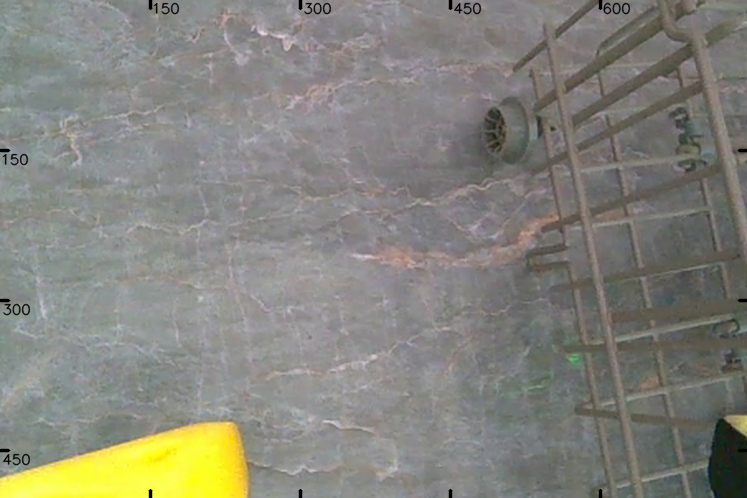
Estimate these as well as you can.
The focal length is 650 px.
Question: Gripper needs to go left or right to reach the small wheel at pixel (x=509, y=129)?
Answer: Right.

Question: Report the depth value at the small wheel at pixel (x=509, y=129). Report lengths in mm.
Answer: Roughly 331 mm.

